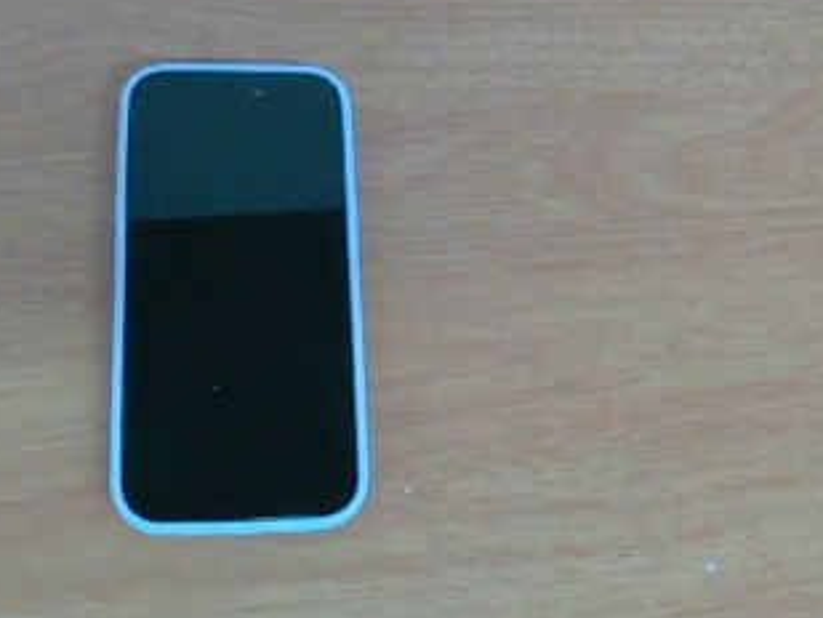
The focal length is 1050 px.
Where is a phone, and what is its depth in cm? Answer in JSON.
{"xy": [243, 302], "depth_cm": 32.3}
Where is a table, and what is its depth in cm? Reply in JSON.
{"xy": [763, 355], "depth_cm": 35.1}
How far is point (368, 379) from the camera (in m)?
0.33
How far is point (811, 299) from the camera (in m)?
0.36
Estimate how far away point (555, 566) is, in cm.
32.2
